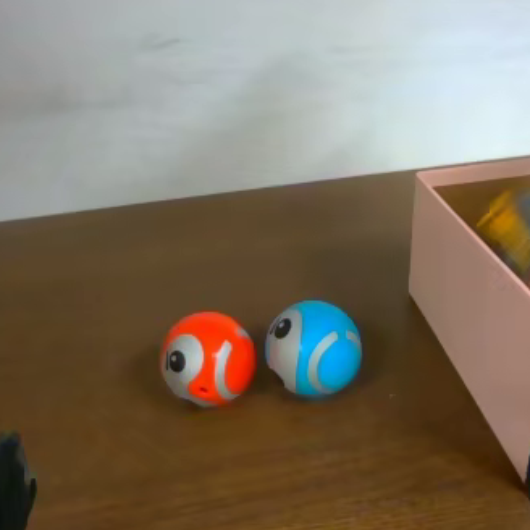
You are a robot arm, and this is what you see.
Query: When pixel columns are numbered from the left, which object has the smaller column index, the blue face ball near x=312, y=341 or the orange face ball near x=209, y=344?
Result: The orange face ball.
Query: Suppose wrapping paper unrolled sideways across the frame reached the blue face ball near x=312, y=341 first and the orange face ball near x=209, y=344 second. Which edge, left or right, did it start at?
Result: Right.
